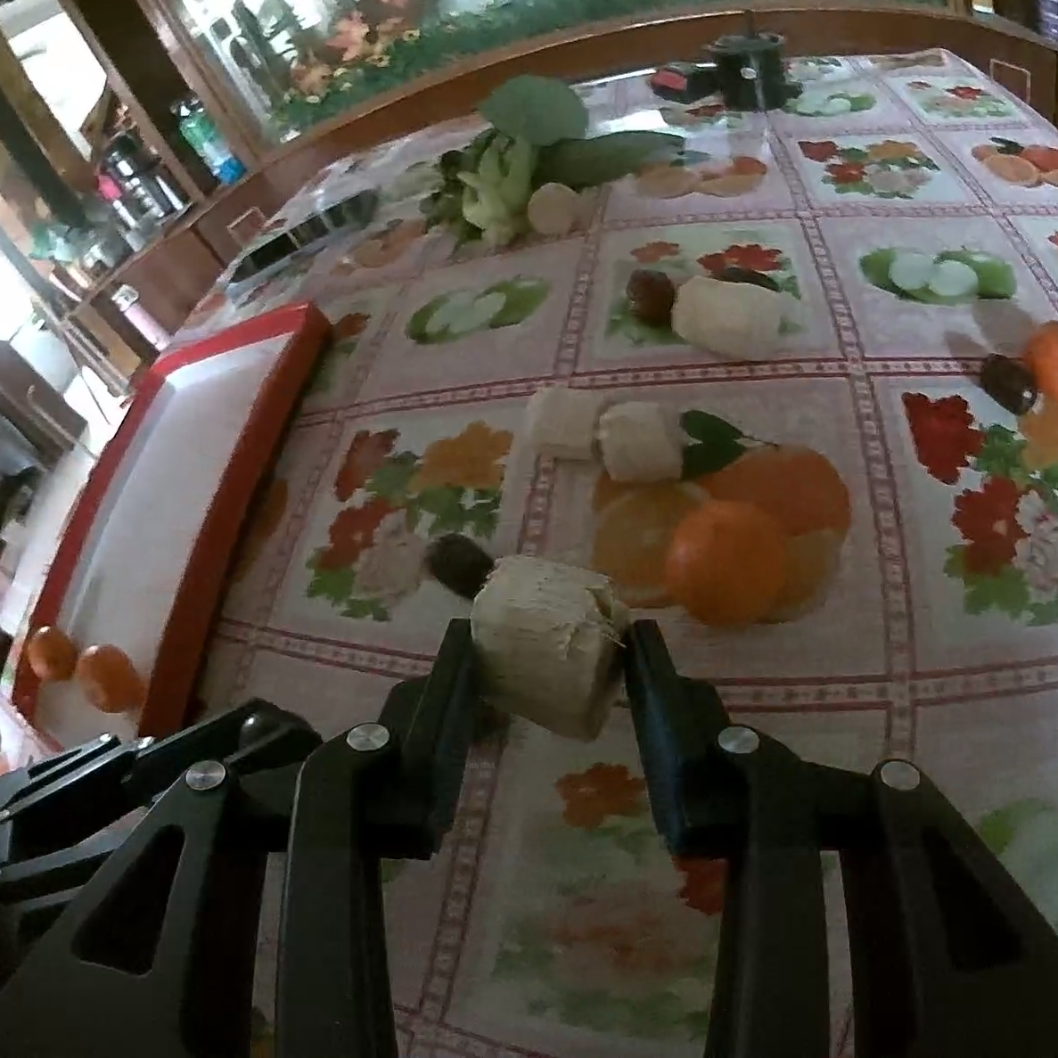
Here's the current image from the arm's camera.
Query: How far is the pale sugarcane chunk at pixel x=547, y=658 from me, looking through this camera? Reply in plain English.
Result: The depth of the pale sugarcane chunk at pixel x=547, y=658 is 104 mm.
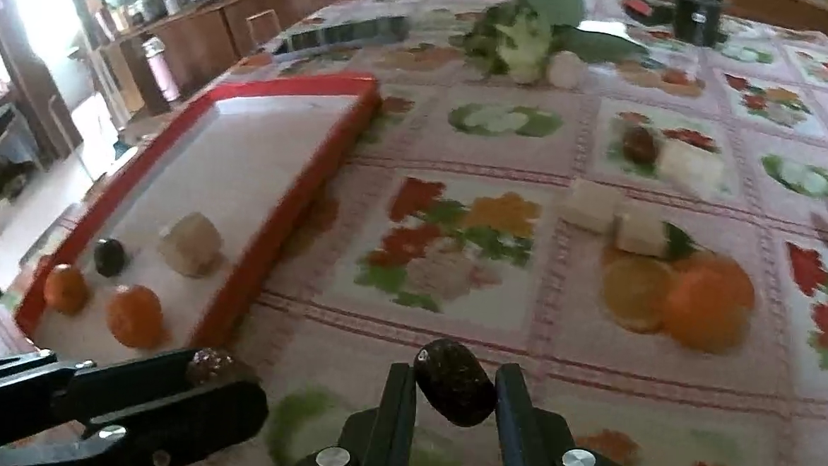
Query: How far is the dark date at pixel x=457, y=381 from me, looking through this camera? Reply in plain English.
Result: The depth of the dark date at pixel x=457, y=381 is 119 mm.
